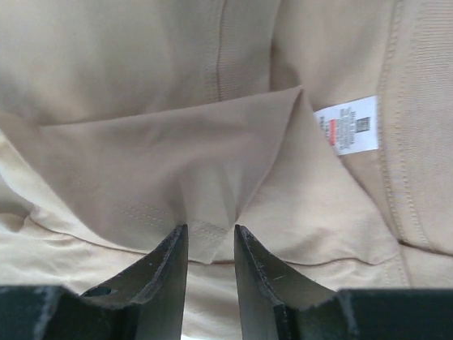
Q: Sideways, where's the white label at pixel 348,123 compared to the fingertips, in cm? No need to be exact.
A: 6 right
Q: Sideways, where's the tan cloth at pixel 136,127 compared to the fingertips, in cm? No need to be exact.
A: 4 left
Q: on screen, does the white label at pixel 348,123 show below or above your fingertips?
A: above
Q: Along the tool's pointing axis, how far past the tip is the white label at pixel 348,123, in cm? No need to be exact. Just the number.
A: 3
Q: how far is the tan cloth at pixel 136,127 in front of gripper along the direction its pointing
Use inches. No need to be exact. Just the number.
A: 2
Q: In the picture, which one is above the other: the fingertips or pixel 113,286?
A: the fingertips
